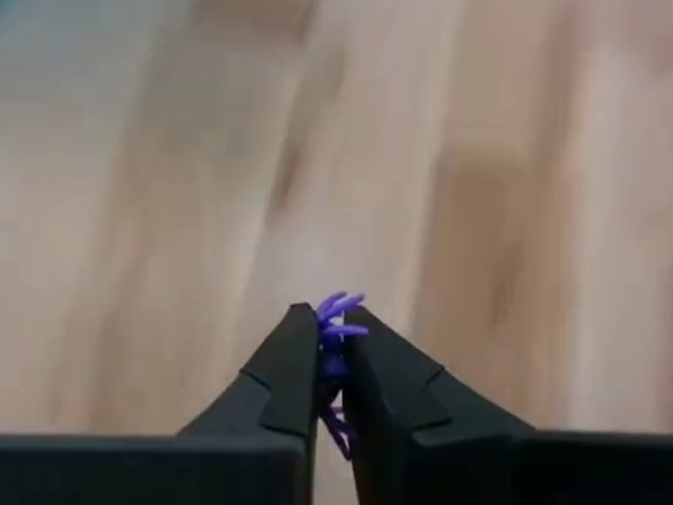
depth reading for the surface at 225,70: 0.141 meters.
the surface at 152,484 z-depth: 0.033 meters.
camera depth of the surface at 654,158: 0.162 meters.
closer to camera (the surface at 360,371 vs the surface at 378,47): The surface at 360,371.
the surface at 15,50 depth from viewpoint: 0.129 meters.
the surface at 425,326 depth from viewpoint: 0.134 meters.
